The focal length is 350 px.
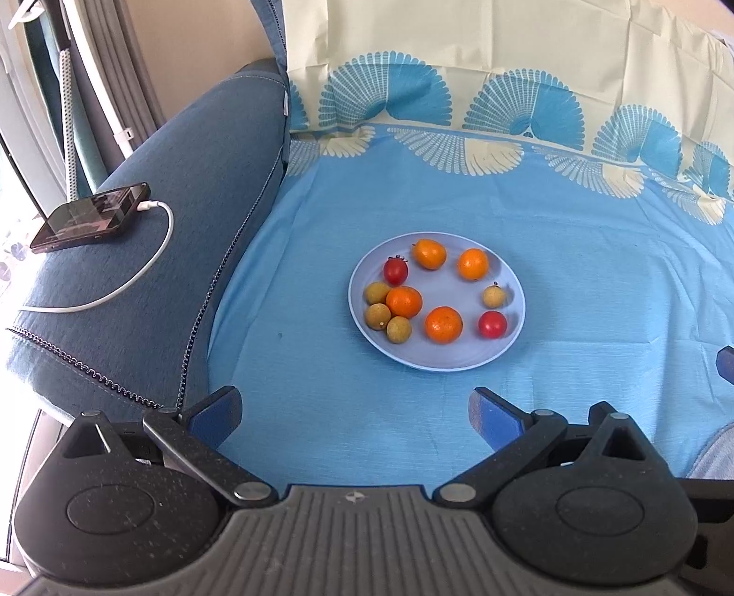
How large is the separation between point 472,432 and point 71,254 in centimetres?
42.3

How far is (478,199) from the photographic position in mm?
513

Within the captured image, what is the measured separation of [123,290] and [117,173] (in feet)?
0.742

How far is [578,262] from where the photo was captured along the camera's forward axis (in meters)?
0.427

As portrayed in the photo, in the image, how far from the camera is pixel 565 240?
45.4 cm

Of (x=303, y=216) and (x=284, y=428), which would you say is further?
(x=303, y=216)

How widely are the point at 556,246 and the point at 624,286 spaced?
0.395ft

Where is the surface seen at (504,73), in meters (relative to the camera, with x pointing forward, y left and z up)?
(0.533, -0.268, 0.434)

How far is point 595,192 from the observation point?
525 mm

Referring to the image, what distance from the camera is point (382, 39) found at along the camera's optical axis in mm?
517

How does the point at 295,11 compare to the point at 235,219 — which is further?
the point at 295,11

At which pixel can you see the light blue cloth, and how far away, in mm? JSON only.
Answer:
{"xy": [321, 414], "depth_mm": 321}

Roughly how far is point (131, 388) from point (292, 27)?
664mm

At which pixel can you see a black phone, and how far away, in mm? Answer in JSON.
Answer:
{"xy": [88, 216], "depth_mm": 268}

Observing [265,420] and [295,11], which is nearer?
[265,420]

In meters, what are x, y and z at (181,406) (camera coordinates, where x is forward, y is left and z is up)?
(0.276, 0.170, -0.099)

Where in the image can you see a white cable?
[139, 274]

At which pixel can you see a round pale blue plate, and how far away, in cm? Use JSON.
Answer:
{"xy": [466, 361], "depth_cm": 34.2}

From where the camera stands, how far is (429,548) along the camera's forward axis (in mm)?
45

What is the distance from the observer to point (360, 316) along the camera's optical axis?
0.372 m

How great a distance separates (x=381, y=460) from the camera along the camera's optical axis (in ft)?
0.956
